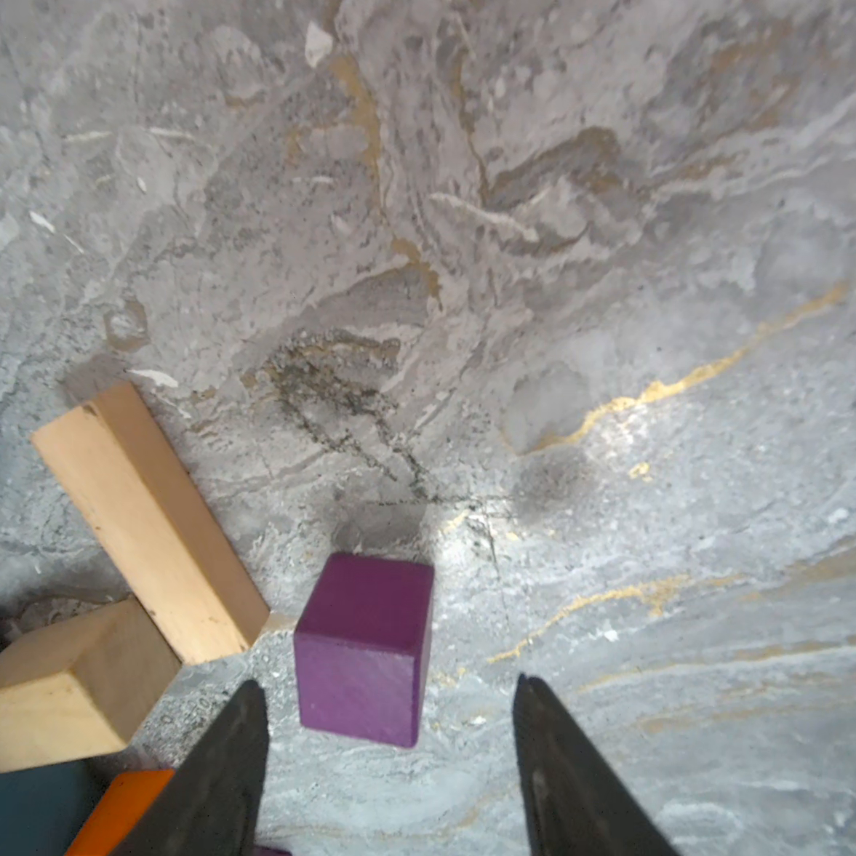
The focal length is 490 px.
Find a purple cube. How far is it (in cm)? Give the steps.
Position in the image: (364, 625)
Opposite edges: (294, 639), (427, 657)
Span in the image = sqrt((427 - 294)**2 + (657 - 639)**2) = 134 px
Real span ~ 3.0 cm
Depth = focal length * real span / span in the image = 490 * 3.0 / 134 = 11.0 cm
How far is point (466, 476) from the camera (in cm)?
12.1
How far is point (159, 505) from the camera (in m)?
0.126
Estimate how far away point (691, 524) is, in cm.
11.4
